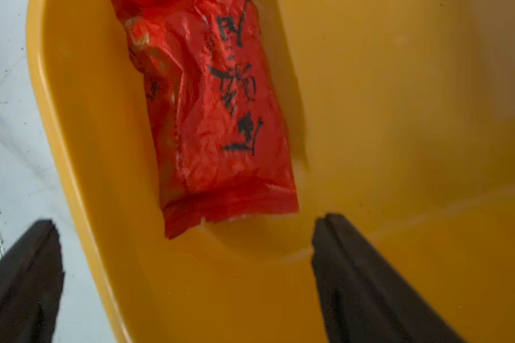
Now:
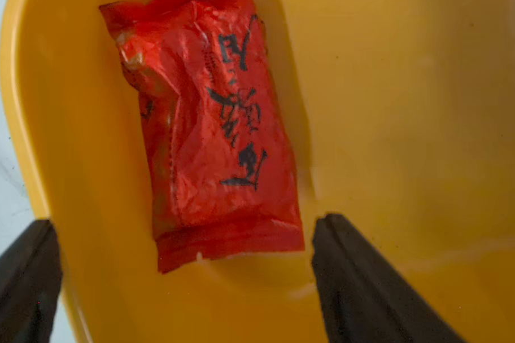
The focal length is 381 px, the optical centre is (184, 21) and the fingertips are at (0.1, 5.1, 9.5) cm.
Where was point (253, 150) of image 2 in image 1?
[250, 118]
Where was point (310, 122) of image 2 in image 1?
[302, 98]
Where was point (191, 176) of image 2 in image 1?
[194, 144]
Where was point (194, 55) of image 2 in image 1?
[195, 36]
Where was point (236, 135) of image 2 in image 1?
[234, 105]
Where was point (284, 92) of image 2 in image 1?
[277, 70]
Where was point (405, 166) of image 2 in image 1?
[389, 135]
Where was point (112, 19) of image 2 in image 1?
[120, 6]
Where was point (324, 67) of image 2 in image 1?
[314, 46]
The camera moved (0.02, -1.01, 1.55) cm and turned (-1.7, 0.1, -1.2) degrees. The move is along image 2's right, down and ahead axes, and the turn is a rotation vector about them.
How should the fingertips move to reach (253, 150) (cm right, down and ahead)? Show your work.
Match in image 1: (250, 118)
Lens distortion: small
With the camera's turn undone = (250, 118) rotated by (1.7, -0.1, 1.2) degrees = (247, 107)
Parallax in y = 107 - 150 = -43 px
Pixels from centre = 107 - 21 = 86 px
Depth = (focal length * move down - pixels from centre * move ahead) / parallax = (381 * (-1.01) - 86 * 1.55) / (-43) = (-384.81 - 133.3) / (-43) = -518.11 / (-43) = 12.0 cm
Right of the camera: about 2.2 cm
Down from the camera: about 3.8 cm
From the fingertips = (right, down, depth) - fingertips = (2.2, 3.8, 12.0) - (0.1, 5.1, 9.5) = (2.1, -1.3, 2.5) cm
Is that point where the fingertips would close? no
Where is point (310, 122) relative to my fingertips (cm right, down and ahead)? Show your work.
Match in image 1: (302, 98)
Lens distortion: small
With the camera's turn undone = (302, 98) rotated by (1.7, -0.1, 1.2) degrees = (299, 89)
Parallax in y = 89 - 122 = -33 px
Pixels from centre = 89 - 21 = 68 px
Depth = (focal length * move down - pixels from centre * move ahead) / parallax = (381 * (-1.01) - 68 * 1.55) / (-33) = (-384.81 - 105.4) / (-33) = -490.21 / (-33) = 14.9 cm
Right of the camera: about 4.9 cm
Down from the camera: about 3.7 cm
From the fingertips = (right, down, depth) - fingertips = (4.9, 3.7, 14.9) - (0.1, 5.1, 9.5) = (4.8, -1.4, 5.4) cm
Is that point where the fingertips would close? no
